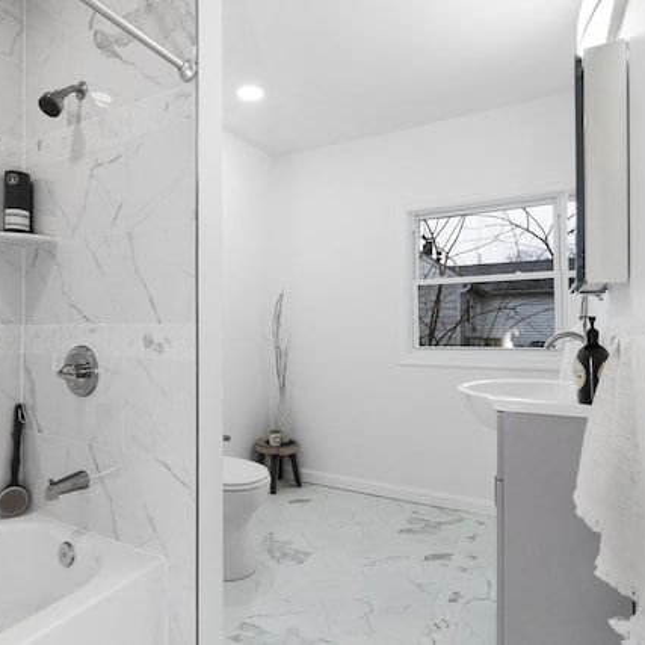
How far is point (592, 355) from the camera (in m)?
1.447
